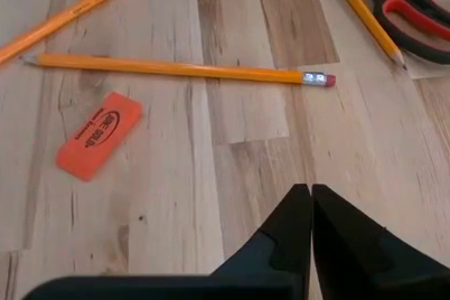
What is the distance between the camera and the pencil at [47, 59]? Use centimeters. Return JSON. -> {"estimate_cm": 21.2}
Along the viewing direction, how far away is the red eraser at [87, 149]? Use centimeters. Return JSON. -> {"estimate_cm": 18.8}
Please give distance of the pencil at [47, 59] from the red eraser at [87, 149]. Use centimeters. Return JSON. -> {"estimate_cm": 6.8}
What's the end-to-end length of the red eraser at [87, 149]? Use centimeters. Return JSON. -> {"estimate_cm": 5.0}
